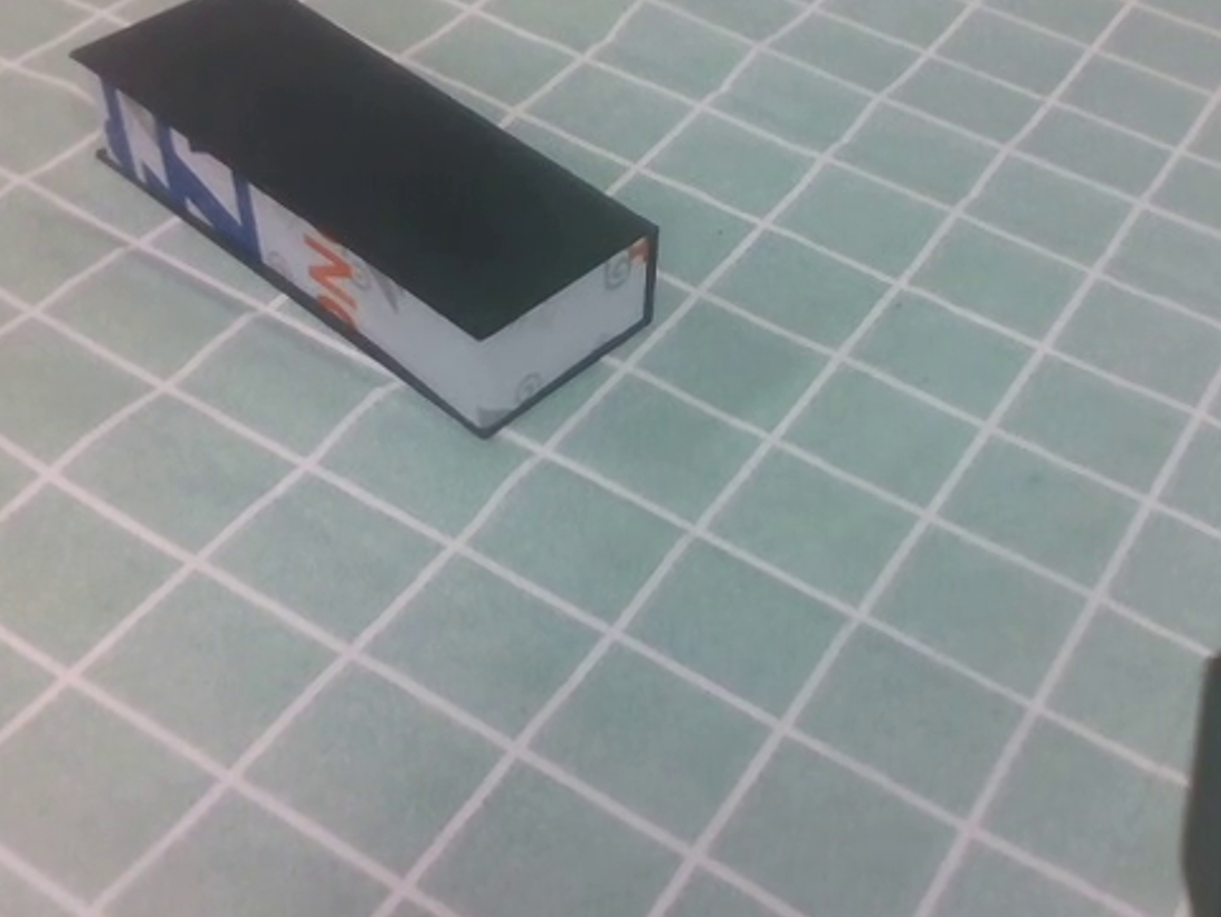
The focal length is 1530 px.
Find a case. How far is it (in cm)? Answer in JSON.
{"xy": [371, 219], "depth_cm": 41.8}
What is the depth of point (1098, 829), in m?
0.356
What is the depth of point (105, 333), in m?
0.430
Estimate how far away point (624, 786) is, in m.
0.353
